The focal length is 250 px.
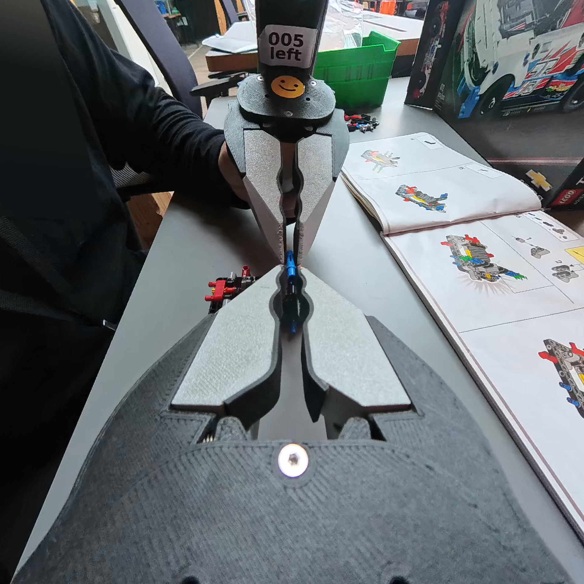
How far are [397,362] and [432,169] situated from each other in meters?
0.394

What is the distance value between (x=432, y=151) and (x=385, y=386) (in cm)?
46.8

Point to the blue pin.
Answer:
[290,268]

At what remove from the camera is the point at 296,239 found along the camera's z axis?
0.154m

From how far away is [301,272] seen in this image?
127mm

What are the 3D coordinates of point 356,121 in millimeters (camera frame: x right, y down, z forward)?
(133, -349, 502)

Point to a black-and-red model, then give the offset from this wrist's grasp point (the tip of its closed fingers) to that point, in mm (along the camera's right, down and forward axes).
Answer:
[227,286], offset (-59, 9, 72)

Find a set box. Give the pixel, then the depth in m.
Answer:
[505,57], 0.340 m

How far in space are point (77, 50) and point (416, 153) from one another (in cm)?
46.0

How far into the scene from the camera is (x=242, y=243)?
0.295m

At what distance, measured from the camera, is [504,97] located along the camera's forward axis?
34.4 cm

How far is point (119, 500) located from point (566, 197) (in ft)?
1.432

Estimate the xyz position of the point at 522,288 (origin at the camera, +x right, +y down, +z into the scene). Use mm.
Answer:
(208, -3, 221)

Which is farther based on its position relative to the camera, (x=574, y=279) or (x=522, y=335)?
(x=574, y=279)

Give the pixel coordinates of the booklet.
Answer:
(474, 278)

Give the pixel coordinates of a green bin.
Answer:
[357,69]

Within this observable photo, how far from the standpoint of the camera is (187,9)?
4.415 m

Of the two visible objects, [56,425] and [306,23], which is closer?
[306,23]

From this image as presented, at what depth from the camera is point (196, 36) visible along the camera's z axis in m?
4.571

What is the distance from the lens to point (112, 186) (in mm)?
299

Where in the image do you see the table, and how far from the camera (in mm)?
[177, 252], 293 mm

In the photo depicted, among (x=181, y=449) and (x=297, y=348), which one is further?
(x=297, y=348)

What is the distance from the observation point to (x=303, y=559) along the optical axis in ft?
0.125
